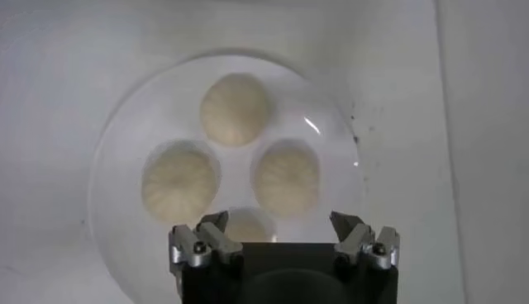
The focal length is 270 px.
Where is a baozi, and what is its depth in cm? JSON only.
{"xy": [236, 109], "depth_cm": 32.1}
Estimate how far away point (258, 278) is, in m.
0.130
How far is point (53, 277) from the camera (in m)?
0.290
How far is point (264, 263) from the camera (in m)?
0.145
